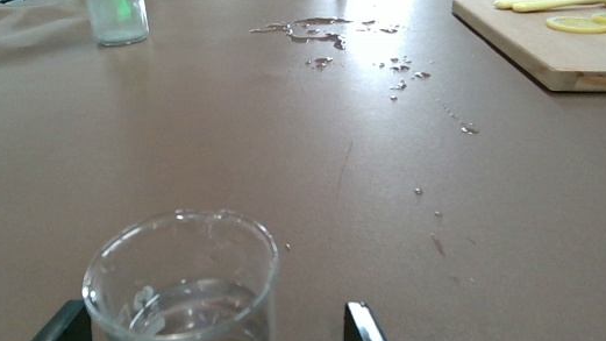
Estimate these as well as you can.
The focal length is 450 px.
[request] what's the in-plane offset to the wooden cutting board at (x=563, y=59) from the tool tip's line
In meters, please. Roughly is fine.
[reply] Right: 0.27 m and up: 0.11 m.
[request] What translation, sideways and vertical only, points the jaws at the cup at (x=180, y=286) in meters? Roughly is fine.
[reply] Left: 0.02 m and up: 0.00 m.
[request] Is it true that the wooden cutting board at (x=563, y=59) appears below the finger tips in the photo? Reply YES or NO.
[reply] NO.
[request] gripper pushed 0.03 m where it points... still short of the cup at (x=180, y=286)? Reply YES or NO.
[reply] NO.
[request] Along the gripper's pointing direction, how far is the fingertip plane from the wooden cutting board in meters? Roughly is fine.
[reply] Approximately 0.21 m.
